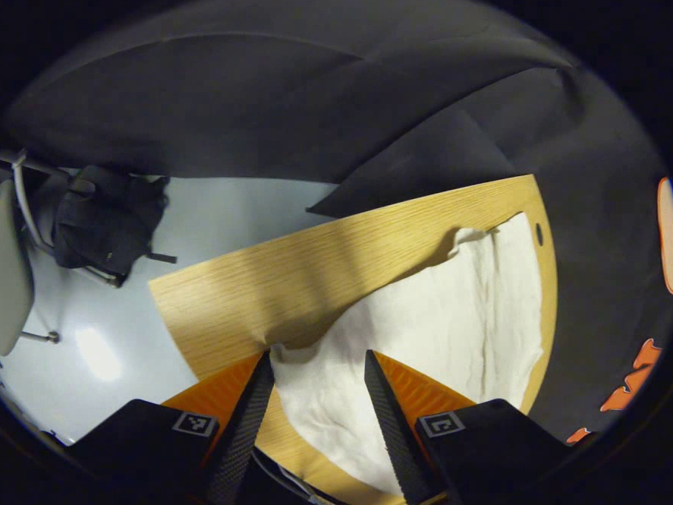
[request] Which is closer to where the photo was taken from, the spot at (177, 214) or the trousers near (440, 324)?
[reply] trousers near (440, 324)
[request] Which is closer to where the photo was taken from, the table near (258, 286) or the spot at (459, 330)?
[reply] table near (258, 286)
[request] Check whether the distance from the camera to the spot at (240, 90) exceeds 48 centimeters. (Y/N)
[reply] N
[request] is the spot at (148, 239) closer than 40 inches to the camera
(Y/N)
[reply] Y
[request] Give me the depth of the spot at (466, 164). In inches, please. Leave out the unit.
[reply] 20.5
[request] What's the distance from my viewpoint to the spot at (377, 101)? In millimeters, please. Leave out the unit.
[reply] 380
